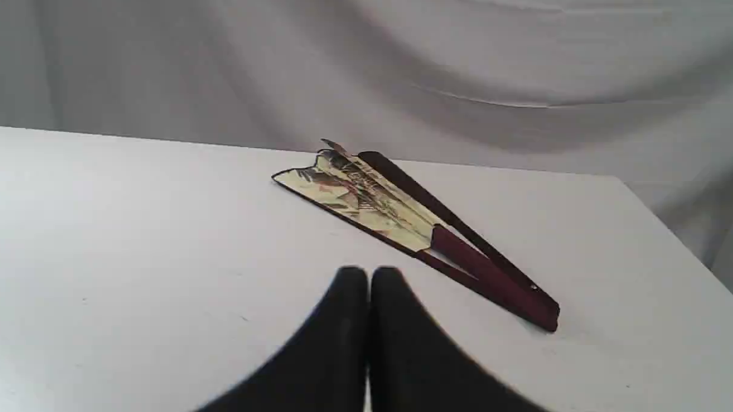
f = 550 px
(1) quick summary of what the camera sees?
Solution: A partly opened cream and dark red folding fan lies on a white table in front of a pale fabric backdrop, with black gripper fingers at the bottom edge.
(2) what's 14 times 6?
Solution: It's 84.
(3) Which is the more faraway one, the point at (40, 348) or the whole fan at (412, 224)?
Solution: The whole fan at (412, 224) is farther.
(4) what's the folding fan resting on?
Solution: The folding fan is resting on a white tabletop.
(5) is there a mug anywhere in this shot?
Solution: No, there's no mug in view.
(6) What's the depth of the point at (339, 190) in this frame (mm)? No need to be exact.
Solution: Roughly 598 millimeters from the viewpoint.
